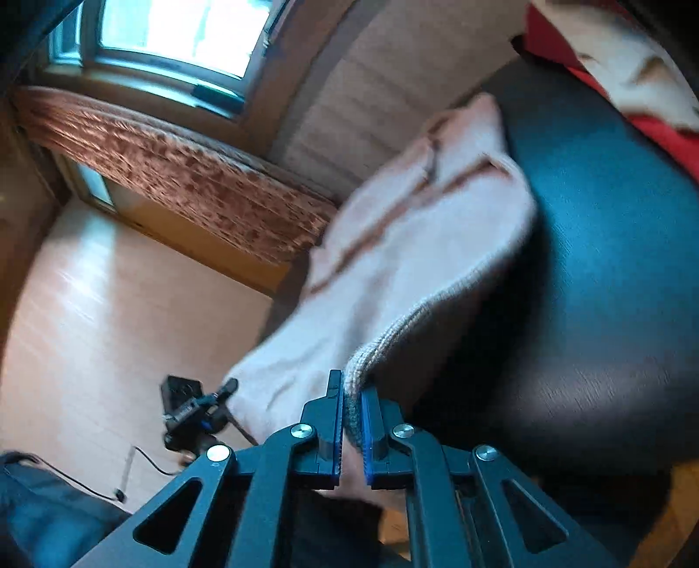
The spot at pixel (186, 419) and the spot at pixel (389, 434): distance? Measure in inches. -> 15.7 in
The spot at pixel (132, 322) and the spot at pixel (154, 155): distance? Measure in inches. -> 56.7 in
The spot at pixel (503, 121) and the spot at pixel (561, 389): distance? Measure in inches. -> 11.4 in
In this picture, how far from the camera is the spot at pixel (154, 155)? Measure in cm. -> 63.9 cm
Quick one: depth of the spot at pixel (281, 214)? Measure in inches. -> 33.2 in
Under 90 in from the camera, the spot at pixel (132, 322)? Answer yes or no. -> yes
